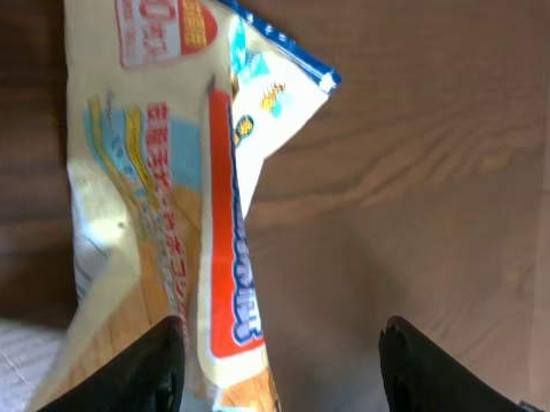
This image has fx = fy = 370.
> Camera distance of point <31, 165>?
14 cm.
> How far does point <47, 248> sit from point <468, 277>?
44 cm.
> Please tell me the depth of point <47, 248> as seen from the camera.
15 cm.
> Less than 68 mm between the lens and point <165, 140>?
No.
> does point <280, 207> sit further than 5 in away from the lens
Yes.
